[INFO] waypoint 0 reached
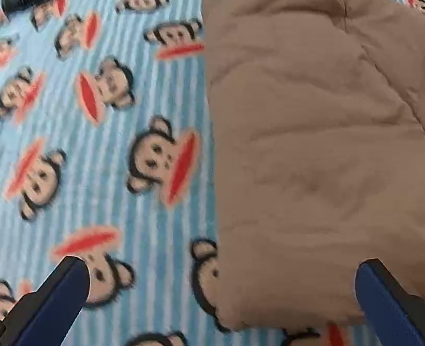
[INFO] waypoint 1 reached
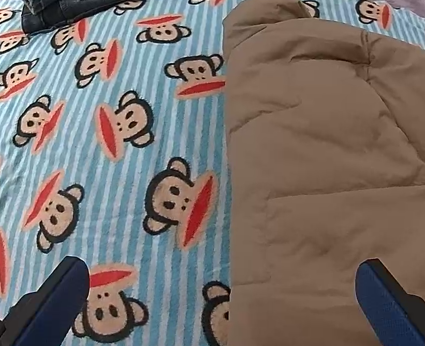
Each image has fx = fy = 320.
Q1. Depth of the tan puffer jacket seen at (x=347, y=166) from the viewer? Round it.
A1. 21 cm

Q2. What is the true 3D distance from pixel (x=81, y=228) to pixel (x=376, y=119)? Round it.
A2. 29 cm

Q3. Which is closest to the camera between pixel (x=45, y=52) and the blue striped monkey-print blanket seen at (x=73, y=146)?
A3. The blue striped monkey-print blanket seen at (x=73, y=146)

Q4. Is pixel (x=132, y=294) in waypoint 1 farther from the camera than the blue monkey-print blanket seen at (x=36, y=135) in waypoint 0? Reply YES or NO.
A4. NO

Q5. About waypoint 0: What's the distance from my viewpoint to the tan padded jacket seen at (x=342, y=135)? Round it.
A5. 21 cm

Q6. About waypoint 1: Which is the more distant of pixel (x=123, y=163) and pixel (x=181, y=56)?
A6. Pixel (x=181, y=56)

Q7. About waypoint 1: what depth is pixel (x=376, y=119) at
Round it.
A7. 22 cm

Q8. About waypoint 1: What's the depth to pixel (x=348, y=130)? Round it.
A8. 22 cm

